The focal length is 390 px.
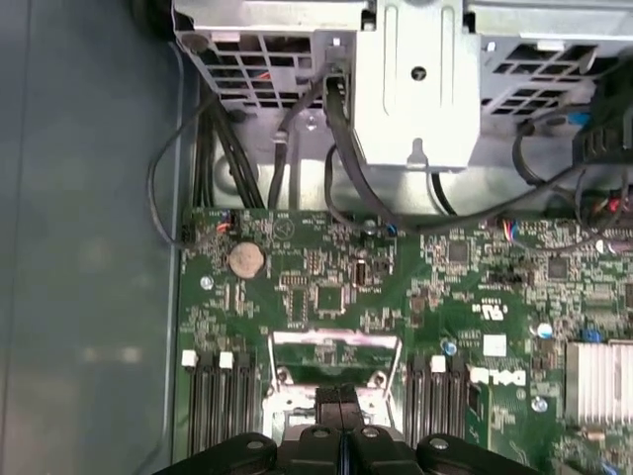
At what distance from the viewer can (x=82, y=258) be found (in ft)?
0.45

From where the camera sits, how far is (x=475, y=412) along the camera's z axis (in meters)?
0.21

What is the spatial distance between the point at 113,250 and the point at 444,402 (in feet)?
0.62

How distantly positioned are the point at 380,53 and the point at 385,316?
140 mm

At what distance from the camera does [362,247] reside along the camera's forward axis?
229 mm

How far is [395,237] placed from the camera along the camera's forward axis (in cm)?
22.9

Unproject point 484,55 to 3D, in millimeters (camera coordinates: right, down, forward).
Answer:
(73, -80, 167)

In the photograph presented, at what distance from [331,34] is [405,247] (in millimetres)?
122

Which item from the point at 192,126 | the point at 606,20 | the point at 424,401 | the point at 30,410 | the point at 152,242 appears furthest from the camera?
the point at 192,126

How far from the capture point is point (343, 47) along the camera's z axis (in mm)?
164

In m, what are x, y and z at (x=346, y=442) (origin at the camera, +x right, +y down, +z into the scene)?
(0.009, 0.058, 0.113)

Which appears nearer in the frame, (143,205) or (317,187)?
(143,205)

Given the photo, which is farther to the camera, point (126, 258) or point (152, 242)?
point (152, 242)

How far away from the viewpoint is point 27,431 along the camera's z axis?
11.6cm

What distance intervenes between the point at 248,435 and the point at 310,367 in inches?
5.00

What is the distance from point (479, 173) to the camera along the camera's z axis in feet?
0.80

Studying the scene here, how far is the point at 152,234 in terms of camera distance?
19.9 centimetres
